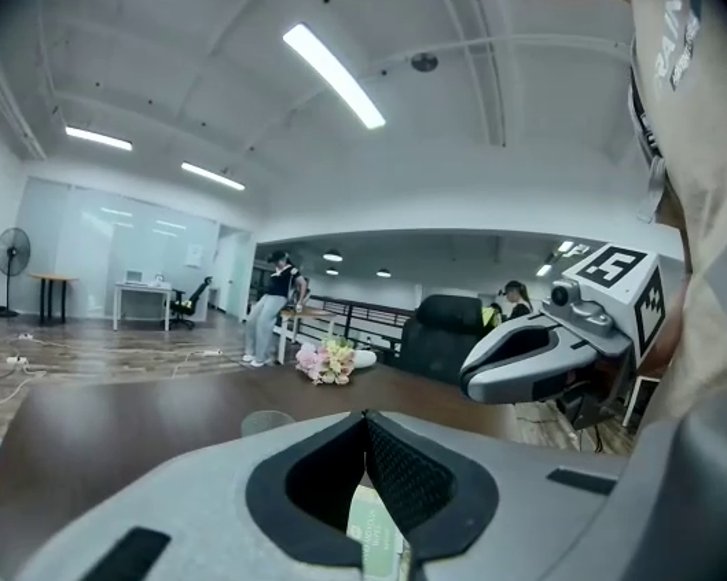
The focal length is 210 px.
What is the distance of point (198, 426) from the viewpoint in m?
0.284

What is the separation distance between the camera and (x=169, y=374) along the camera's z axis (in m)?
1.549

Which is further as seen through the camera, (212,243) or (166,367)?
(212,243)

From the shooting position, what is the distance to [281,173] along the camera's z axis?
3901mm

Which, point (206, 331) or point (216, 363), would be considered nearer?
point (216, 363)

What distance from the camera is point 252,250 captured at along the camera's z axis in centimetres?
464.3

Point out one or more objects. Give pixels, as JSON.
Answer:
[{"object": "pack", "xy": [377, 541]}]

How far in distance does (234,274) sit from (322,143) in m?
3.843

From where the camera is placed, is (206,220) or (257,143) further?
(206,220)

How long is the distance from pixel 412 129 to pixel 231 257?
16.967 feet

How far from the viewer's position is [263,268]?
5099 mm

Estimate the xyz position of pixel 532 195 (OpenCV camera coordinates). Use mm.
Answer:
(1953, -1135, 1953)

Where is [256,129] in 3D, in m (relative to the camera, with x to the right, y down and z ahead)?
(-1.701, -2.662, 2.725)

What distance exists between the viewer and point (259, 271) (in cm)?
505.6

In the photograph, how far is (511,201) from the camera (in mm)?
2086

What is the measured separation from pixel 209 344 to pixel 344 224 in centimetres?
290.2

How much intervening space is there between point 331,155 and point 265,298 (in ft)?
8.831

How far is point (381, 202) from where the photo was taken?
3003 millimetres
